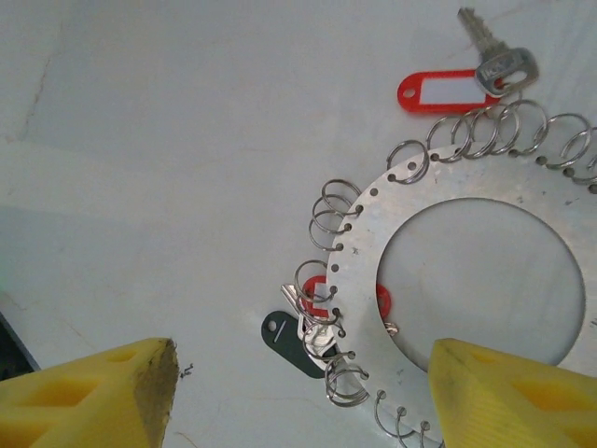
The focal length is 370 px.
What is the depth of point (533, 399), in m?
0.072
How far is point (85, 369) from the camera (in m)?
0.073
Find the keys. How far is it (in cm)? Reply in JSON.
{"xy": [499, 63], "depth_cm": 17.3}
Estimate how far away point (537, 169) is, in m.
0.162
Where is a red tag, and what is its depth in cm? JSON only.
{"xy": [445, 91], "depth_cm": 18.4}
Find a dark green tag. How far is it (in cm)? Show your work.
Location: (284, 341)
Edges: (271, 312), (300, 369)
Apparent span = √((300 - 271)² + (369 - 312)²) = 64 px
Physical span ≈ 3.6 cm
Distance from the camera = focal length · physical span / apparent span = 370 · 3.6 / 64 = 20.8 cm
